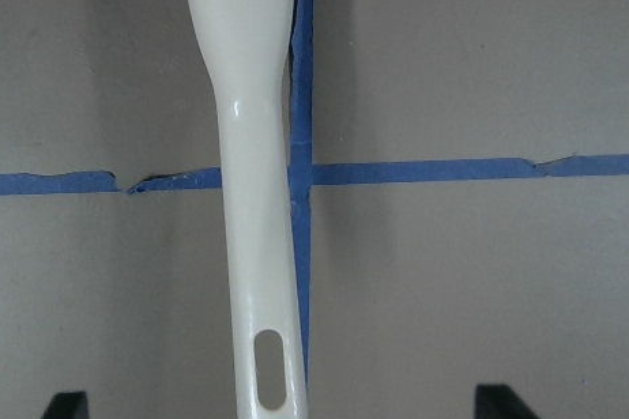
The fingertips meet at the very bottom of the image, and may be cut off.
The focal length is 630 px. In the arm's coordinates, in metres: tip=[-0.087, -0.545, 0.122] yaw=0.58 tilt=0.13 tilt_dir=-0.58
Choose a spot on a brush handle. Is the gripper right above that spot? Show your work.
Brush handle: at (248, 119)
Where the gripper would land: (258, 312)
Offset right in the picture ≈ -0.002 m
Offset up in the picture ≈ 0.063 m
Picture right, in the arm's axes = (cos(yaw), sin(yaw)) = (cos(0.58), sin(0.58)) = (0.836, 0.548)
Picture up, in the arm's axes = (-sin(yaw), cos(yaw)) = (-0.548, 0.836)
Move = offset right × picture right + offset up × picture up = -0.002 × (0.836, 0.548) + 0.063 × (-0.548, 0.836) = (-0.036, 0.052) m
New position = tip + move = (-0.087, -0.545) + (-0.036, 0.052) = (-0.123, -0.493) m
Distance to move = √((-0.036)² + 0.052²) = 0.063 m
Lined up (within 0.02 m)? 0.063 ≥ 0.02, so no
